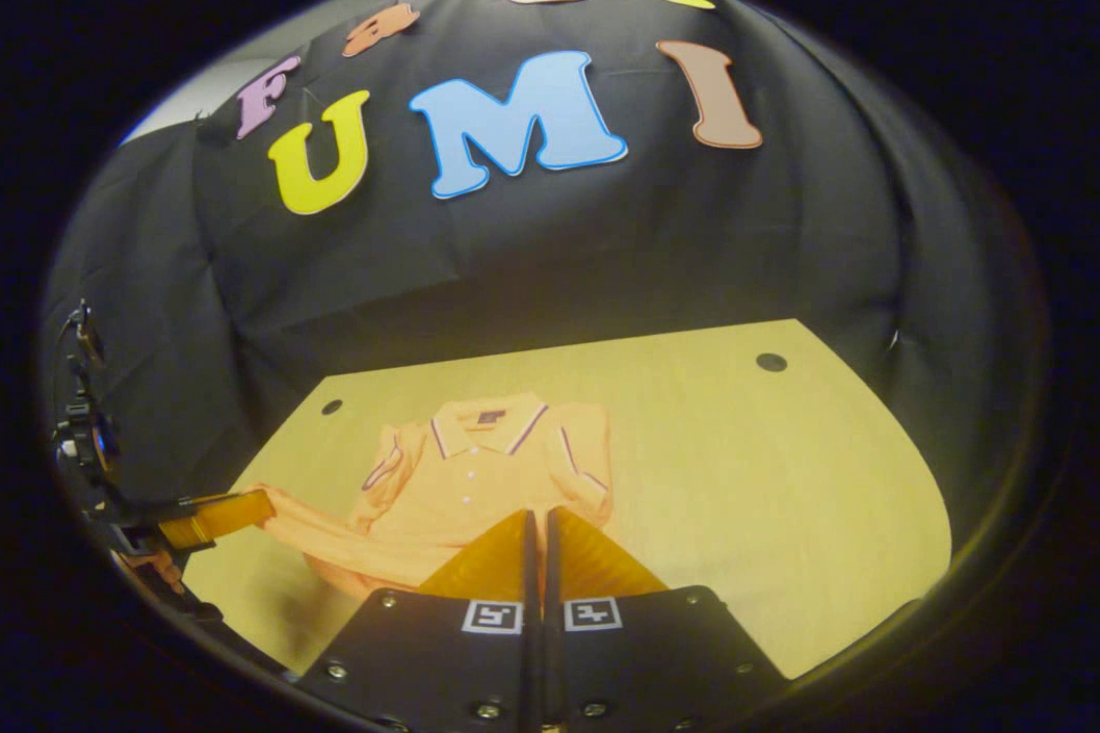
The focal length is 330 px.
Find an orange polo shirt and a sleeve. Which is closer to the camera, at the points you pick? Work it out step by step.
Orange polo shirt: at (506, 454), depth ≈ 36.0 cm
Sleeve: at (580, 467), depth ≈ 31.0 cm
Compare the depths: 31.0 < 36.0
Answer: sleeve
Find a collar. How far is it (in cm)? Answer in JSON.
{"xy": [524, 408], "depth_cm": 41.8}
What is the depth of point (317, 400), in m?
0.598
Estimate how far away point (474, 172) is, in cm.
46.5
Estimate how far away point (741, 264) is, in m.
0.477
